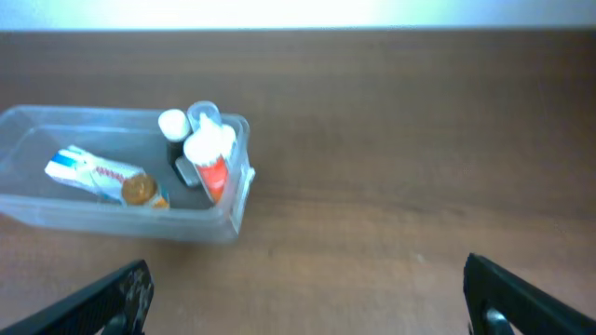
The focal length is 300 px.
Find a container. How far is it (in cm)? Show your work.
Position in the image: (116, 134)
Endpoints: (121, 235), (129, 109)
Span in the image = sqrt((129 - 121)^2 + (235 - 109)^2) = 126 px
Actual span: about 15.7 cm
Depth = focal length * actual span / span in the image = 300 * 15.7 / 126 = 37.4 cm
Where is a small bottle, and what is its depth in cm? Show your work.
Position in the image: (174, 125)
Endpoints: (170, 109), (181, 155)
Span in the image = sqrt((181 - 170)^2 + (155 - 109)^2) = 47 px
Actual span: about 5.5 cm
Depth = focal length * actual span / span in the image = 300 * 5.5 / 47 = 35.1 cm
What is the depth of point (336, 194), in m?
0.404
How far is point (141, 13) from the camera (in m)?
0.632
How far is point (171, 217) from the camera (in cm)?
29.1
